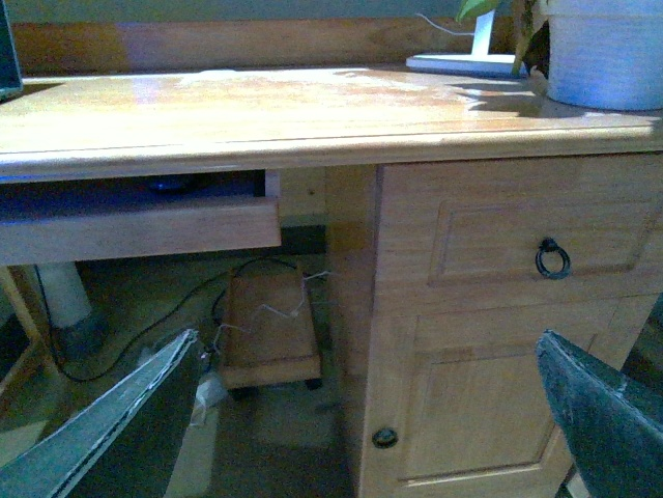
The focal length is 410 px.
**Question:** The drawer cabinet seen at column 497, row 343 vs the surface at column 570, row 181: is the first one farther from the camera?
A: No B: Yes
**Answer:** B

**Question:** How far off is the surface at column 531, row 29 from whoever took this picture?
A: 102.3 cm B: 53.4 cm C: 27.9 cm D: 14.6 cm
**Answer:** B

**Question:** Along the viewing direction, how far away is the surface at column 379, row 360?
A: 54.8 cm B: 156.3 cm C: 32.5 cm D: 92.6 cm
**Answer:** A

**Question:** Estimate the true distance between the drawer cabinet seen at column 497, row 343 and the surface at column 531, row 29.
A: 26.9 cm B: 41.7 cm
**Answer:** B

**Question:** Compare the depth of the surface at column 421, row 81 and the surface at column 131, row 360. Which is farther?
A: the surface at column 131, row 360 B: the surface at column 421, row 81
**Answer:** A

